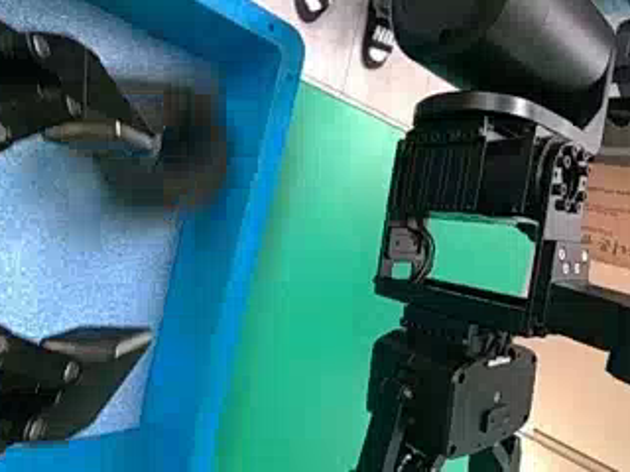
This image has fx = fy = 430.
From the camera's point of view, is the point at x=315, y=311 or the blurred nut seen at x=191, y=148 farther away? The point at x=315, y=311.
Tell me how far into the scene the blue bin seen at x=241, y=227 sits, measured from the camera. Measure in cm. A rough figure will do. 31 centimetres.
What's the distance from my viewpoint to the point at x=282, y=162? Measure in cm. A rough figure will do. 45 centimetres.
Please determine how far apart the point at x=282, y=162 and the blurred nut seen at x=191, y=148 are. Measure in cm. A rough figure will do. 14 centimetres.
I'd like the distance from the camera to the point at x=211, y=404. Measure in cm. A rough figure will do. 32 centimetres.
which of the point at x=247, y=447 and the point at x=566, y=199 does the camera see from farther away The point at x=247, y=447.
